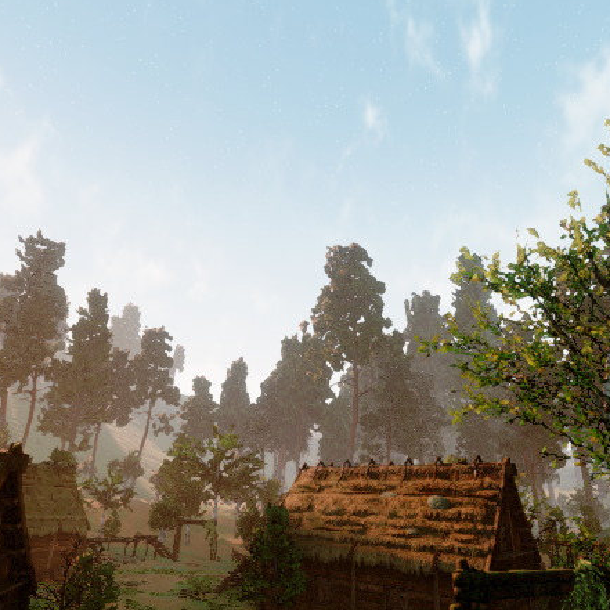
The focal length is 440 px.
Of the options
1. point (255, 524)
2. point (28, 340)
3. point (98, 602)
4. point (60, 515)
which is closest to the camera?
point (98, 602)

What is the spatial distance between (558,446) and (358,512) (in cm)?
5698

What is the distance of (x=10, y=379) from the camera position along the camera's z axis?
5912 cm

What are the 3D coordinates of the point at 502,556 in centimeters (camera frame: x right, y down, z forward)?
(848, 1093, 1832)

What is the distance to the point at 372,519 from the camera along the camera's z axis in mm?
21162

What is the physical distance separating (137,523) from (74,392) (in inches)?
874

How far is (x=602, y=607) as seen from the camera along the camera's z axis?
7.89 m

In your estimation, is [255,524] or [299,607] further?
[255,524]

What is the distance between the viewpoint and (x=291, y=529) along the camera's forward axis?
2275 centimetres

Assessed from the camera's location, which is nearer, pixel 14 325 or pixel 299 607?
pixel 299 607

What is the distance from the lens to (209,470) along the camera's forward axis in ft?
167

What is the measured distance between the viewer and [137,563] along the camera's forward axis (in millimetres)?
33261

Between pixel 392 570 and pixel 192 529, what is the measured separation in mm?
49777

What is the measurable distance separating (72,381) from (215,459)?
32.9 m

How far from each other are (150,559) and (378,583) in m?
26.0

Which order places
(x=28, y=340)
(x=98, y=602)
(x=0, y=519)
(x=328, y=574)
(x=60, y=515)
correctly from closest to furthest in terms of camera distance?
(x=0, y=519)
(x=98, y=602)
(x=328, y=574)
(x=60, y=515)
(x=28, y=340)

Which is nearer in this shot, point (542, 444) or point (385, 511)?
point (385, 511)

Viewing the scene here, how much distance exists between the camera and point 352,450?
77.7 metres

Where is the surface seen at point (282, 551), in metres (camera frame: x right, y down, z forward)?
(-1.10, 12.13, 20.27)

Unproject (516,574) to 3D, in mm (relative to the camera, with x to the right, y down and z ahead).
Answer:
(3624, 4668, 7286)

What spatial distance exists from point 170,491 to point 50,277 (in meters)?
42.7

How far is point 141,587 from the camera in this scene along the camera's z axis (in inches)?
1051

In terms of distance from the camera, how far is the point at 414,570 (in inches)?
720
